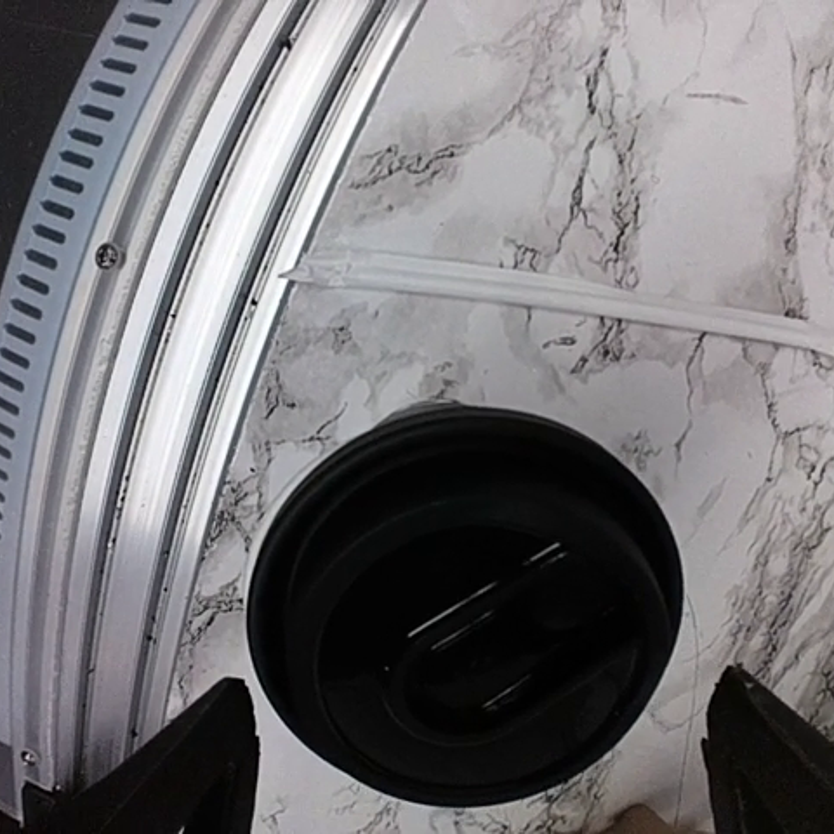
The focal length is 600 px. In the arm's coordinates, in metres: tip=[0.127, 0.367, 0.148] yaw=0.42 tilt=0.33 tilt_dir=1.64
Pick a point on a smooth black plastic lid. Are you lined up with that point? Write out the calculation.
Smooth black plastic lid: at (466, 591)
Going straight down, the gripper lands at: (477, 684)
Gap right in the picture ≈ -0.001 m
Gap up in the picture ≈ 0.019 m
Picture right, in the arm's axes = (cos(yaw), sin(yaw)) = (cos(0.42), sin(0.42)) = (0.913, 0.408)
Picture up, in the arm's axes = (-sin(yaw), cos(yaw)) = (-0.408, 0.913)
Move = gap right * picture right + gap up * picture up = -0.001 * (0.913, 0.408) + 0.019 * (-0.408, 0.913) = (-0.009, 0.017) m
Goal = tip + move = (0.127, 0.367) + (-0.009, 0.017) = (0.118, 0.384) m
Distance to move = sqrt((-0.009)^2 + 0.017^2) = 0.019 m
Lined up (within 0.02 m)? 0.019 < 0.02, so yes
